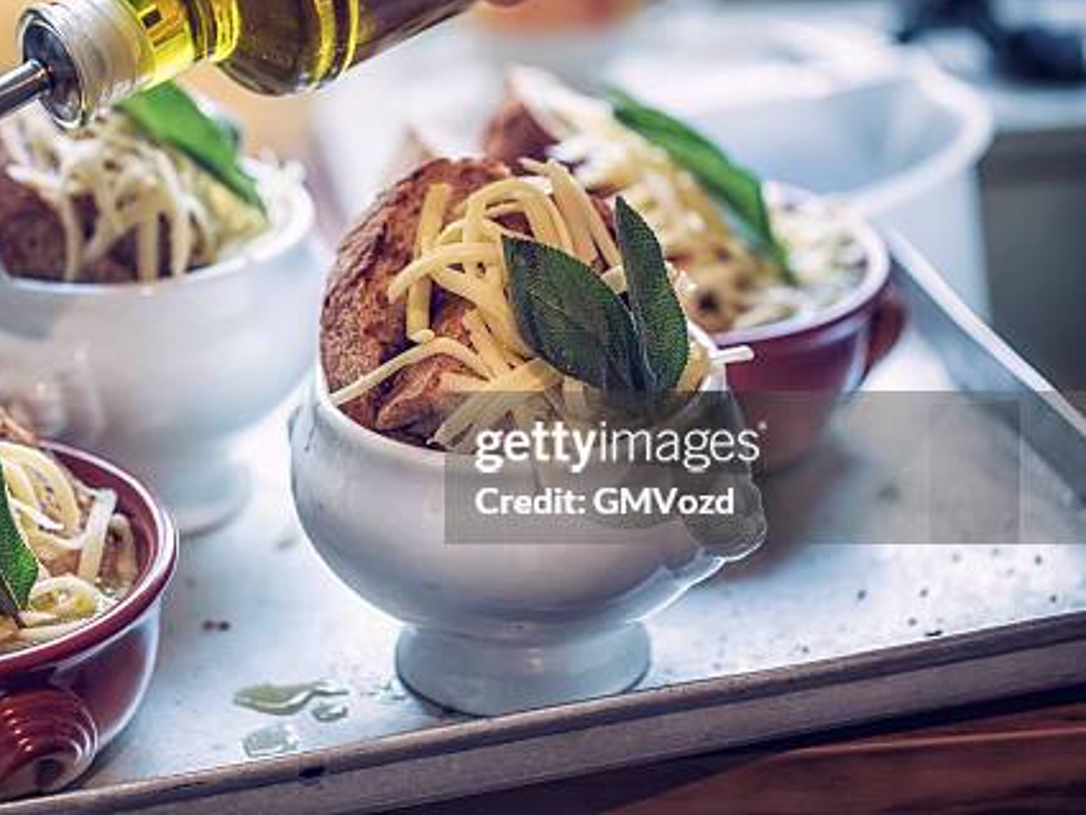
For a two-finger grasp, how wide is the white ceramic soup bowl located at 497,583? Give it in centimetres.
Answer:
Probably around 12.5 cm.
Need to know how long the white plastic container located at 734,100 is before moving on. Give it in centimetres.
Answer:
Around 27.1 cm, longest side.
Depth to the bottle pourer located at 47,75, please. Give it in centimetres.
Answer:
It's 101.2 cm away.
